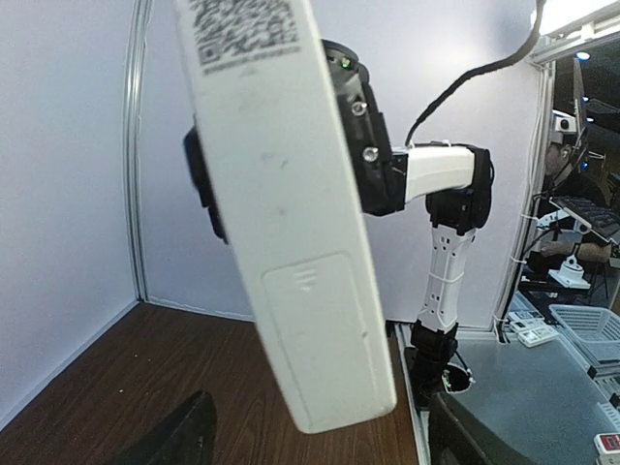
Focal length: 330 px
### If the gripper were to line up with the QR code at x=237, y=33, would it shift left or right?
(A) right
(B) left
(B)

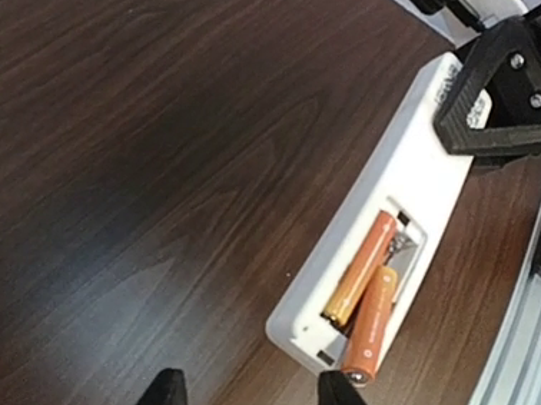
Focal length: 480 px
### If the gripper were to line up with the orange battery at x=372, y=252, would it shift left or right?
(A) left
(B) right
(B)

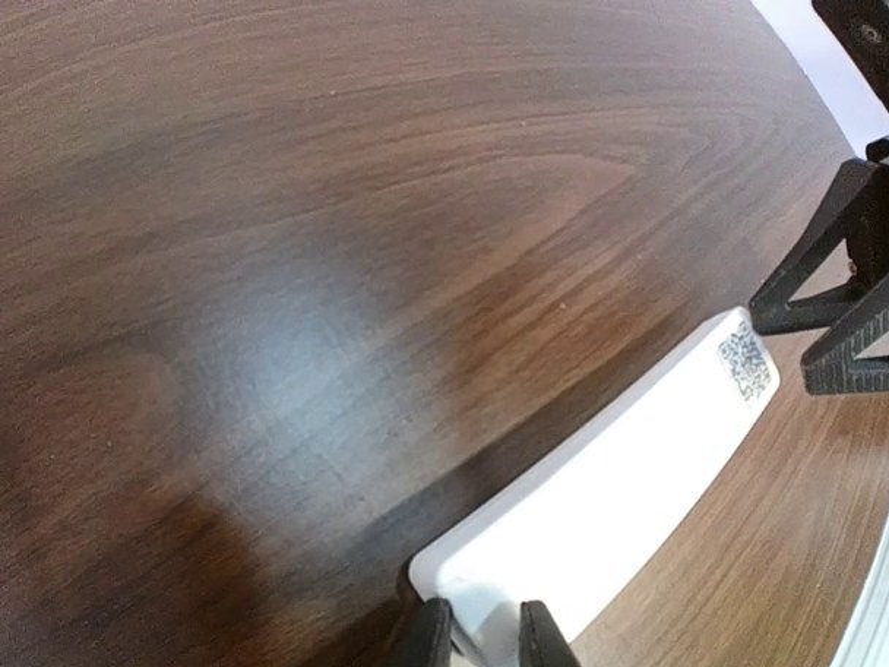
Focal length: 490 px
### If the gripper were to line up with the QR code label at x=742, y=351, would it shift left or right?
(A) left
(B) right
(B)

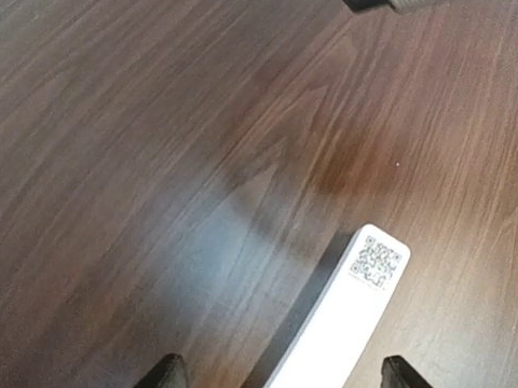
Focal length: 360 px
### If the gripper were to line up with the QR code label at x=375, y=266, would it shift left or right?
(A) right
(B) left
(A)

